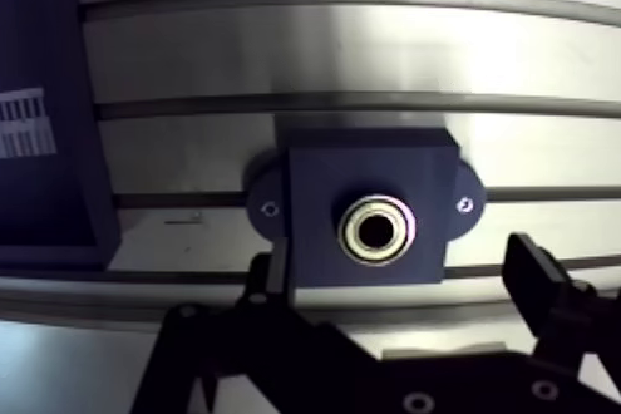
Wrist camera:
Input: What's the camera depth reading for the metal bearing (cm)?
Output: 21.6 centimetres
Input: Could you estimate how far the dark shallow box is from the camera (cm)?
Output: 22.4 centimetres
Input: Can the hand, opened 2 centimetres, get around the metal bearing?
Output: no
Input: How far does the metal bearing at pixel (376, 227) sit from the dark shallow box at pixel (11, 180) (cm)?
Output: 19.4 centimetres
